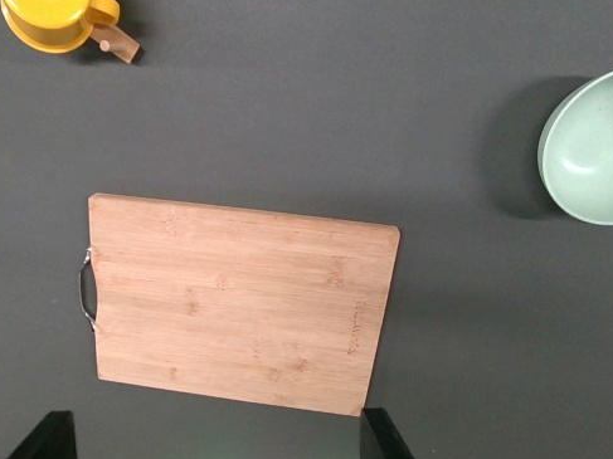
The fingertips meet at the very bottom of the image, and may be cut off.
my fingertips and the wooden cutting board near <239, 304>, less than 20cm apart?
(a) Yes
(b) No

(b)

